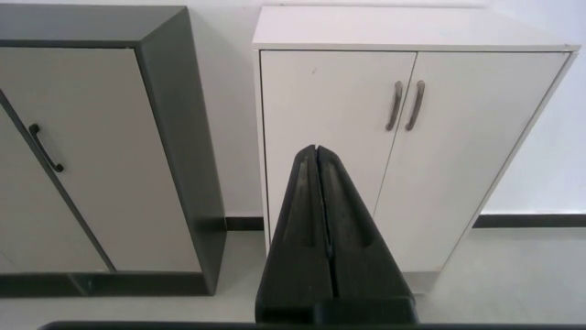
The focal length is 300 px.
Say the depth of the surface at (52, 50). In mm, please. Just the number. 443
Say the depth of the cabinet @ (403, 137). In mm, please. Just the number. 541
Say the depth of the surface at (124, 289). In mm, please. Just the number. 878
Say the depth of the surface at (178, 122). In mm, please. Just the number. 586
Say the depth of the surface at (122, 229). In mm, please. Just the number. 689
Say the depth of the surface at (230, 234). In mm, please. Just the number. 1045
